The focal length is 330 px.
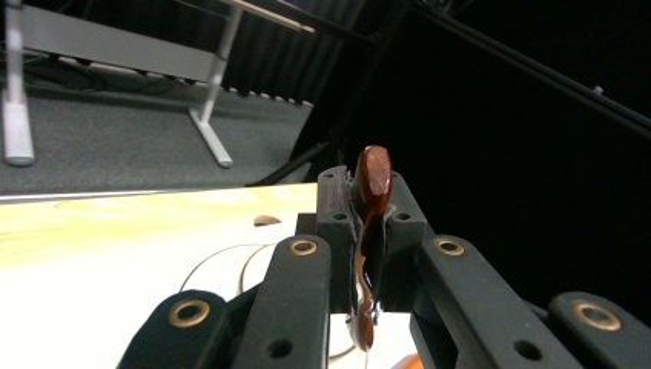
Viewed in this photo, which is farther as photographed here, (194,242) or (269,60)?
(269,60)

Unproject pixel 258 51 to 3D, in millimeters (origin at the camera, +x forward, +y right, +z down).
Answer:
(2246, -452, -900)

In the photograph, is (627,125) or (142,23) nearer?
(627,125)

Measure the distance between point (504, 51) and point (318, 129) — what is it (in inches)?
33.00

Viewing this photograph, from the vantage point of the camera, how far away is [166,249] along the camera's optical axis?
34.2 cm

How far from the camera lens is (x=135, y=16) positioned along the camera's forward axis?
5.546 feet

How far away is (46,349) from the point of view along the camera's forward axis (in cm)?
23.2

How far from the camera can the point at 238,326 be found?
0.06 metres

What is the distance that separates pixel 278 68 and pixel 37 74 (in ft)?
4.51

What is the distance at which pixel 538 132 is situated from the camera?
1040mm

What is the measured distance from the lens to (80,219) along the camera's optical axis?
13.64 inches

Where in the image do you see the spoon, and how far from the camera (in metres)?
[372, 172], 0.084 metres

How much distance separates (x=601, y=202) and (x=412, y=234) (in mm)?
1143

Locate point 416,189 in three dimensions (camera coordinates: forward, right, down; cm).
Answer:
(129.1, 35.3, 1.9)

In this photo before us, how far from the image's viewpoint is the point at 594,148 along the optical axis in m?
0.94

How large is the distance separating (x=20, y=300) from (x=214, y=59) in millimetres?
1568

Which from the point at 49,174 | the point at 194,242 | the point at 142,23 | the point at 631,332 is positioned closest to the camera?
the point at 631,332

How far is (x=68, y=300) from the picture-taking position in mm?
262
